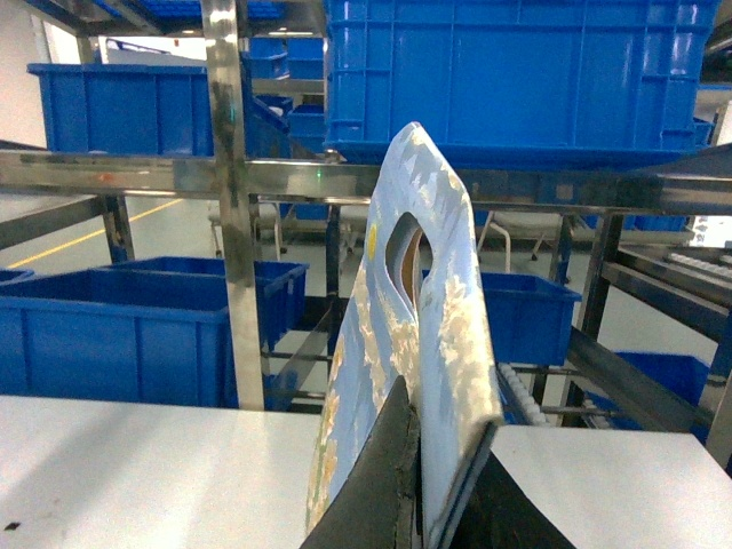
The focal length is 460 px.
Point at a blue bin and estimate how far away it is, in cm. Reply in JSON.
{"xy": [555, 56], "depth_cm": 48.6}
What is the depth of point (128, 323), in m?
0.713
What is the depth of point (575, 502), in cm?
52.5
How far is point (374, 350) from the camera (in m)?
0.132
